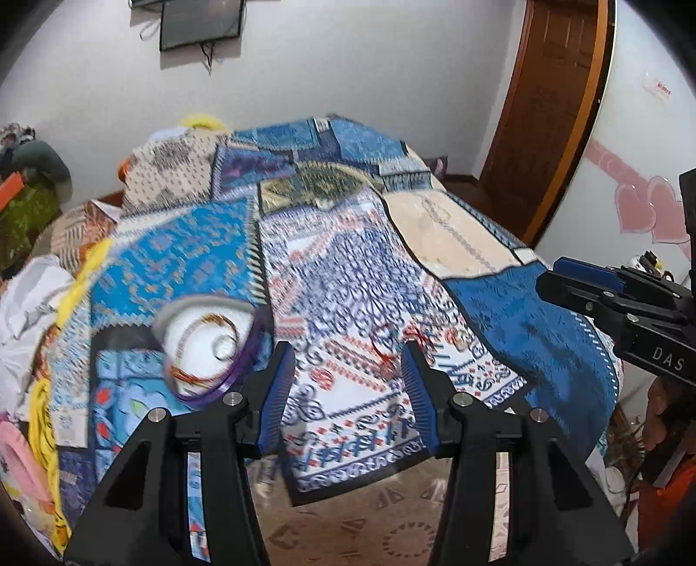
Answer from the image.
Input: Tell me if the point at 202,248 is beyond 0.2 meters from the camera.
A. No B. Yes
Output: B
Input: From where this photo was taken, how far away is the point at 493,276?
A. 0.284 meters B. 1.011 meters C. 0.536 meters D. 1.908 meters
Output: A
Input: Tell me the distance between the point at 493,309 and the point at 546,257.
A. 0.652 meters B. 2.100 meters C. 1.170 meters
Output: C
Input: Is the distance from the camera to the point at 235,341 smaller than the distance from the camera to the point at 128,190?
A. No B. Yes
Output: B
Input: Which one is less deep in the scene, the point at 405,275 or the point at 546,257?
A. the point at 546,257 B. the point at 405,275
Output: B
